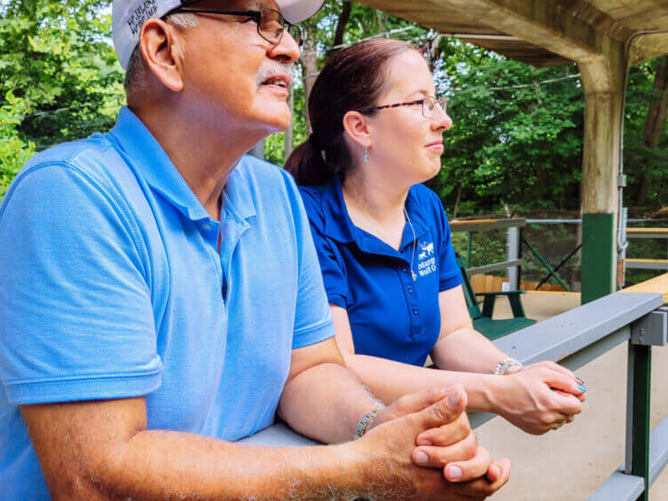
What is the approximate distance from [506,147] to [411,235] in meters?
18.7

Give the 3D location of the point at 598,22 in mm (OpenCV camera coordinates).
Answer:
(2390, -2067, 6472)

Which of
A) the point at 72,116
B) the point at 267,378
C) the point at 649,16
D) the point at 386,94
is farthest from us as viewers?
the point at 72,116

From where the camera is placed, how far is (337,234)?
60.8 inches

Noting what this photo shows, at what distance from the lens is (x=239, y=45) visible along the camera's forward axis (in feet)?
3.30

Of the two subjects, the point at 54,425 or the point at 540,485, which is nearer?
the point at 54,425

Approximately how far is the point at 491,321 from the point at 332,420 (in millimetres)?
4119

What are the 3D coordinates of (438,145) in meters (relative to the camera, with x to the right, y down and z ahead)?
(0.25, -0.26, 1.70)

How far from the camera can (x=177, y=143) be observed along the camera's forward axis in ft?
3.23

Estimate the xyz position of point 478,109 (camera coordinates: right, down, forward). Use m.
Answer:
(3.96, -3.90, 19.39)

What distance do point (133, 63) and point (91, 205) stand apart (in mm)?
316

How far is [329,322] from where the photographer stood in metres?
1.21

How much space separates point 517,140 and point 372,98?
731 inches

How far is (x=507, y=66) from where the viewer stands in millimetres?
18287

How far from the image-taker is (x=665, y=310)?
6.24 feet

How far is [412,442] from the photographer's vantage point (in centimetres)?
79

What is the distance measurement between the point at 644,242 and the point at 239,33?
699 inches

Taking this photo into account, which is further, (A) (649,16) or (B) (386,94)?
(A) (649,16)

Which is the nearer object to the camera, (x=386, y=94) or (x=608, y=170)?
(x=386, y=94)

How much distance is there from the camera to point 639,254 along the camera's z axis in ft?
56.9

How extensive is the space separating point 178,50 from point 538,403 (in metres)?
0.85

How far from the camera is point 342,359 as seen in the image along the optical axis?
1236mm

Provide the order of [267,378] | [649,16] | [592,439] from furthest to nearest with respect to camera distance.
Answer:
[649,16], [592,439], [267,378]
